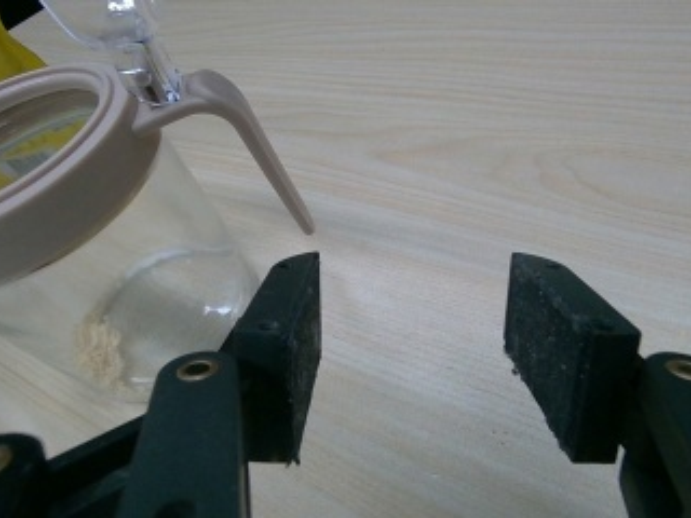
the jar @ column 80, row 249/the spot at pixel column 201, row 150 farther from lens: The spot at pixel column 201, row 150.
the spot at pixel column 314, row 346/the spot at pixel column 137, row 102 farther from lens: The spot at pixel column 137, row 102.
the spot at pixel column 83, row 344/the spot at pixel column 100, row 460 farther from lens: The spot at pixel column 83, row 344.
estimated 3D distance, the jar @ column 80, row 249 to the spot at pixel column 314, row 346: 7.4 centimetres.
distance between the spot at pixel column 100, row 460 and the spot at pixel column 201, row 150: 23.5 centimetres.
